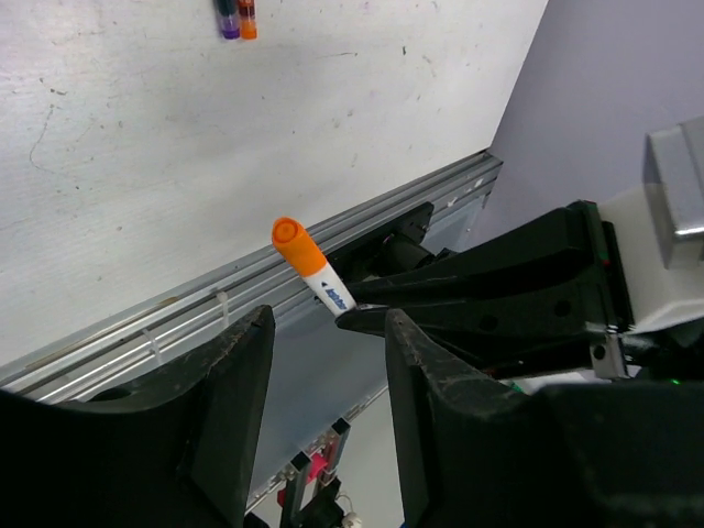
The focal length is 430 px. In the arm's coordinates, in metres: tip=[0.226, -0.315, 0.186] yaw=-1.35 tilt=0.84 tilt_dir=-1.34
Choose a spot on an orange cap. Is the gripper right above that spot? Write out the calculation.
Orange cap: at (292, 241)
Spot straight below the gripper: (94, 133)
Error right in the image ≈ 0.007 m
Error up in the image ≈ 0.016 m (measured parallel to the ground, though from here the point appears below the landing spot)
Image right, in the arm's axes = (cos(yaw), sin(yaw)) = (cos(-1.35), sin(-1.35)) = (0.219, -0.976)
Image up, in the arm's axes = (-sin(yaw), cos(yaw)) = (0.976, 0.219)
Move = error right · image right + error up · image up = 0.007 · (0.219, -0.976) + 0.016 · (0.976, 0.219) = (0.017, -0.003) m
New position = tip + move = (0.226, -0.315) + (0.017, -0.003) = (0.243, -0.318) m
Length of the move = √(0.017² + (-0.003)²) = 0.017 m
Lined up (within 0.02 m)? 0.017 < 0.02, so yes
